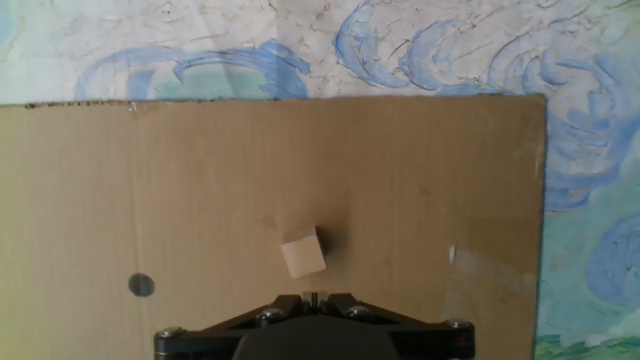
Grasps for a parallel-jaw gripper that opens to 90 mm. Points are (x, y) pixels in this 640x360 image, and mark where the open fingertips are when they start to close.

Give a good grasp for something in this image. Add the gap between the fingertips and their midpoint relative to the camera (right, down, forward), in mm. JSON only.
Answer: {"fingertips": [[274, 257], [332, 240]], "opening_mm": 52, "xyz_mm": [-16, 63, 387]}

